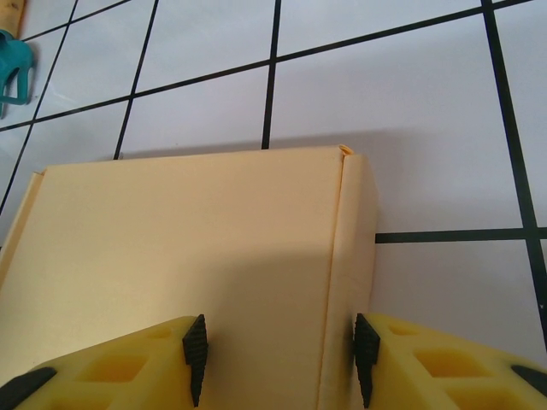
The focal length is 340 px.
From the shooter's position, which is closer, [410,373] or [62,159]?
[410,373]

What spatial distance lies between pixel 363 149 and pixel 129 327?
0.112 meters

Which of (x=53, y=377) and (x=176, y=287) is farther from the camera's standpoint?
(x=176, y=287)

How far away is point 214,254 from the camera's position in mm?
104

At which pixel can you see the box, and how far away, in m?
[189, 238], 0.110 m

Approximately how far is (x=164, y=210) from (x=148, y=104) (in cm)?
11.9

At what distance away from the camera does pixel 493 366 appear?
6.2cm

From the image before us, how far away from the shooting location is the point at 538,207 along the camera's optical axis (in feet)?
0.366

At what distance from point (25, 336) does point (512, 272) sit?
174mm

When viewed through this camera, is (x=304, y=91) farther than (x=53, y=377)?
Yes

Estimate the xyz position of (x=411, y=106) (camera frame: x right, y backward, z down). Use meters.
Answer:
(0.058, -0.142, -0.043)

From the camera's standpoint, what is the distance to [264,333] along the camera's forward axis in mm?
89

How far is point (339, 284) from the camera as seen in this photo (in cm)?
8.8

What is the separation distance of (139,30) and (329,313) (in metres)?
0.248

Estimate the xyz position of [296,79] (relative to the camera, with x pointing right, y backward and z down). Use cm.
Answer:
(1.2, -17.1, -6.6)

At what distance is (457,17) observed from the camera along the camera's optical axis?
5.80 inches

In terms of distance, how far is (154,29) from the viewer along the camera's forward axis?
236 mm

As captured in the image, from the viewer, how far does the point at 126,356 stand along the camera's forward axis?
70 mm
